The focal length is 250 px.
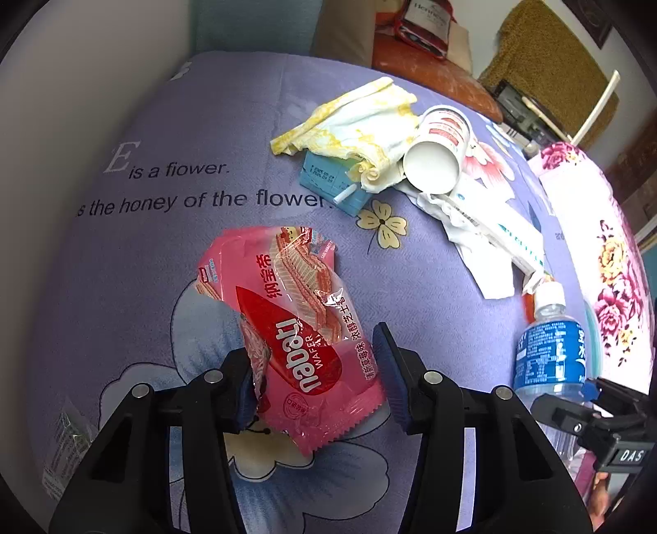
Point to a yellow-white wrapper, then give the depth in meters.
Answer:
[356,118], 0.162 meters

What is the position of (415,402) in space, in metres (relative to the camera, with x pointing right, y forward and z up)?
(0.030, 0.069, -0.044)

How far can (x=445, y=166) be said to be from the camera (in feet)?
0.496

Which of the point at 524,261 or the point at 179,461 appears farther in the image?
the point at 524,261

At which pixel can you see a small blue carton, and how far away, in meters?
(329,181), 0.155 meters

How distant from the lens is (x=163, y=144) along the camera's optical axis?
16.8 cm

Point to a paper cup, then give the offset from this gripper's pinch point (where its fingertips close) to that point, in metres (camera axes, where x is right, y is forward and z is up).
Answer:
[436, 159], offset (0.080, 0.021, 0.110)

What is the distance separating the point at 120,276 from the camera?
0.121 metres

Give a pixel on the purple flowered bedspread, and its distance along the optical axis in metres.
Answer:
(164, 254), 0.134 metres

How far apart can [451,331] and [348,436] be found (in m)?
0.096

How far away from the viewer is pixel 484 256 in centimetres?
17.1

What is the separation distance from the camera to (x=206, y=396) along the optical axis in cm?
6.7

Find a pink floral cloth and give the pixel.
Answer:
(607, 247)

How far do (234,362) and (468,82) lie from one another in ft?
4.122

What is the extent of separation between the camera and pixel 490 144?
29.8cm

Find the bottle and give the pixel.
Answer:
(550,357)

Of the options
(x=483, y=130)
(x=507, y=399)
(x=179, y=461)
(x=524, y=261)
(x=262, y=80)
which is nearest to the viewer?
(x=507, y=399)

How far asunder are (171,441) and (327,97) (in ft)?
1.092

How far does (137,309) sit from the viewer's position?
0.384 ft

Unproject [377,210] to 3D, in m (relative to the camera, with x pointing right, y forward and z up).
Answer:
(0.042, 0.182, 0.043)

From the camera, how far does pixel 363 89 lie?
6.98 inches

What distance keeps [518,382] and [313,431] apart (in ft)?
0.532

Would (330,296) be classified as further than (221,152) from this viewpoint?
No
